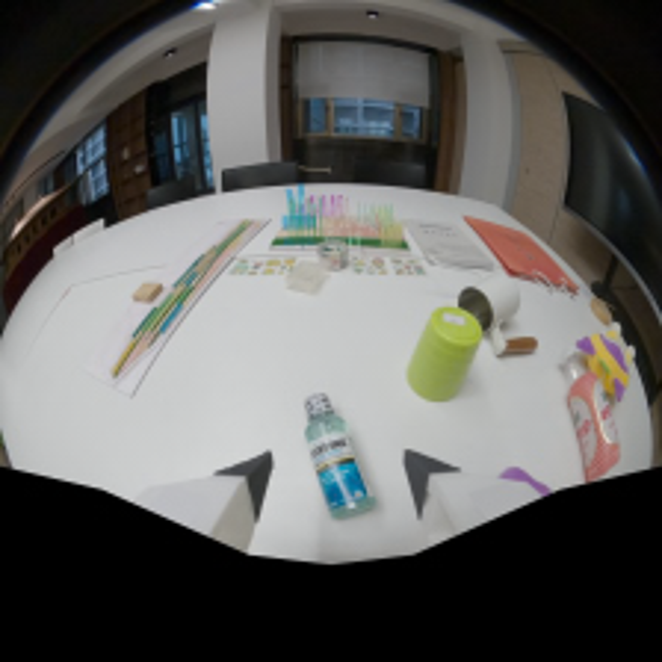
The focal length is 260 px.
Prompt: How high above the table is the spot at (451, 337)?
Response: roughly 9.0 centimetres

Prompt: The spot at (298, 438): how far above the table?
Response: roughly 0.0 centimetres

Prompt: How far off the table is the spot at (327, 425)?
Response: roughly 4.2 centimetres

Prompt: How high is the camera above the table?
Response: roughly 24.7 centimetres

